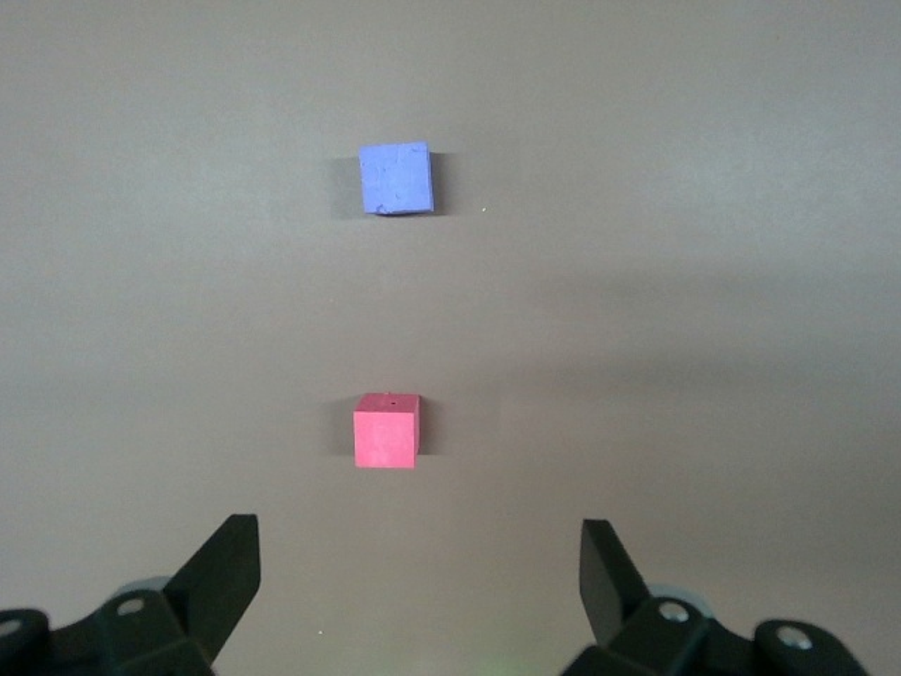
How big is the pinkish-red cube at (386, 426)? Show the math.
Physical size ≈ 7.7 cm
Opposite edges: (386, 393), (386, 466)
Size in the image = 466 − 393 = 73 px
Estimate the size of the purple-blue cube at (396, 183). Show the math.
Physical size ≈ 6.0 cm
Opposite edges: (393, 144), (399, 212)
Size in the image = √((399 − 393)² + (212 − 144)²) = 68 px
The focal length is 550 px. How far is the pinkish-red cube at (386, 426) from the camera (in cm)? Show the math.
Distance = focal length × physical size ÷ size in the image = 550 × 7.7 ÷ 73 = 58.0 cm
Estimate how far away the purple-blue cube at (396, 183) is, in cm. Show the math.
Distance = focal length × physical size ÷ size in the image = 550 × 6.0 ÷ 68 = 48.5 cm
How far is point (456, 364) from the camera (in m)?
0.587
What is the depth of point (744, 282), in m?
0.564
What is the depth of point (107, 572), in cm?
64.5
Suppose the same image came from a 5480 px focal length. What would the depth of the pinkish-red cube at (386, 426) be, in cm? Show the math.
Distance = focal length × physical size ÷ size in the image = 5480 × 7.7 ÷ 73 = 578.0 cm
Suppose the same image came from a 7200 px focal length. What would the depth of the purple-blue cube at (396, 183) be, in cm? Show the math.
Distance = focal length × physical size ÷ size in the image = 7200 × 6.0 ÷ 68 = 635.3 cm
